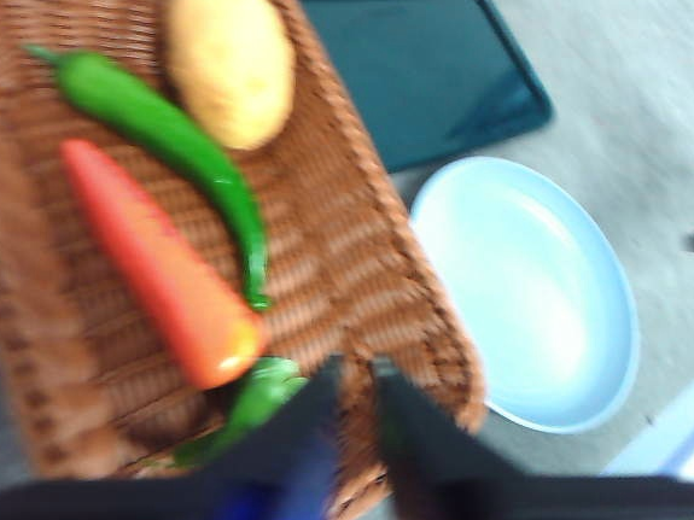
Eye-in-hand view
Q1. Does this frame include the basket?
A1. Yes.

